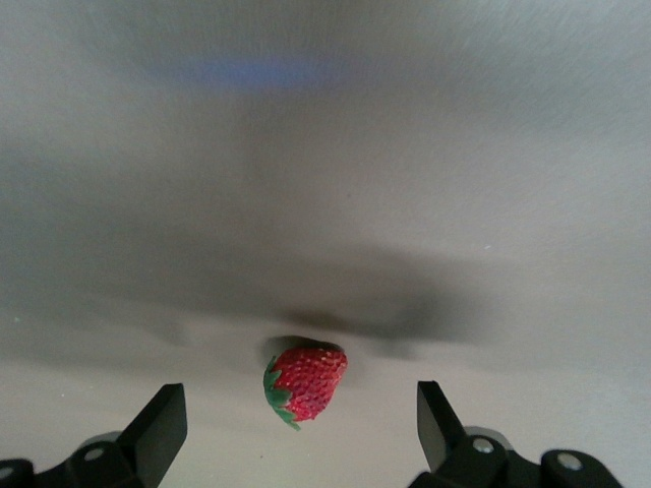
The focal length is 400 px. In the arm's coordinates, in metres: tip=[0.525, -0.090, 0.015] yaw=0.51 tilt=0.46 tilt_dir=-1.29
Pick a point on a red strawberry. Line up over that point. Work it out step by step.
Red strawberry: pixel (301, 380)
Going straight down, the gripper lands at: (302, 388)
Gap right in the image ≈ 0.000 m
Gap up in the image ≈ 0.004 m
Image right, in the arm's axes = (cos(yaw), sin(yaw)) = (cos(0.51), sin(0.51)) = (0.873, 0.488)
Image up, in the arm's axes = (-sin(yaw), cos(yaw)) = (-0.488, 0.873)
Move = gap right × image right + gap up × image up = 0.000 × (0.873, 0.488) + 0.004 × (-0.488, 0.873) = (-0.002, 0.003) m
Goal = tip + move = (0.525, -0.090) + (-0.002, 0.003) = (0.523, -0.087) m
Length of the move = √((-0.002)² + 0.003²) = 0.004 m
Already lined up (within 0.02 m)? 0.004 < 0.02, so yes
